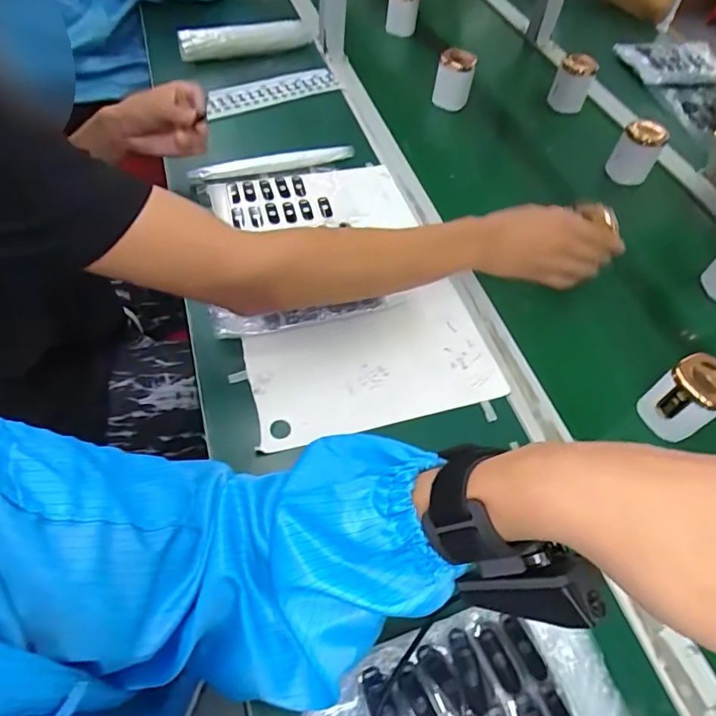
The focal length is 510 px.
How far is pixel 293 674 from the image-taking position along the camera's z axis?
30.2 cm

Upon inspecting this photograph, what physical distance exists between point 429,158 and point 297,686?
886 mm

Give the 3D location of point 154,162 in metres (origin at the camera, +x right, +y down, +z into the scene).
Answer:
(-0.271, -0.260, 0.672)

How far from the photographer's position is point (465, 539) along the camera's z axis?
0.23m

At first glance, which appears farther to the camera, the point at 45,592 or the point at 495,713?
the point at 495,713

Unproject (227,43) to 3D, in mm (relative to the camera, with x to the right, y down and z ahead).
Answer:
(-227, -547, 879)

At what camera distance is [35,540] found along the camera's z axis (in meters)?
0.23

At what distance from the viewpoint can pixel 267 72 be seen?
0.90 meters

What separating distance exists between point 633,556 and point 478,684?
8.31 inches

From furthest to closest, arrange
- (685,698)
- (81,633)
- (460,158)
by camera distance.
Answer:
(460,158) > (685,698) > (81,633)

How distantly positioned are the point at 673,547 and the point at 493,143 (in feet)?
3.01

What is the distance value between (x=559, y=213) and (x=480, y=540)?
391mm

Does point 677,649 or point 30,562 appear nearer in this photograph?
point 30,562

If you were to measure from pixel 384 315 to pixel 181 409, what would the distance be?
0.31 m

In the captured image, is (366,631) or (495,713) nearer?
(366,631)

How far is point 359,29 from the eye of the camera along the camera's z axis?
91.5 cm

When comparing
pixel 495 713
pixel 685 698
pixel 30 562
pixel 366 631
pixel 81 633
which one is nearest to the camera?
pixel 30 562

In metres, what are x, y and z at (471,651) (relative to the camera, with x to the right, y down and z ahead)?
(0.079, 0.202, 0.349)

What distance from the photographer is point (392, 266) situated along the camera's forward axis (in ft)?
1.57

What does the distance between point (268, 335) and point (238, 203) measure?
227 millimetres

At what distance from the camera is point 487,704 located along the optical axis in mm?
329

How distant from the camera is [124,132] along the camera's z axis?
60.7 cm

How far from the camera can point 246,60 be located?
34.78 inches
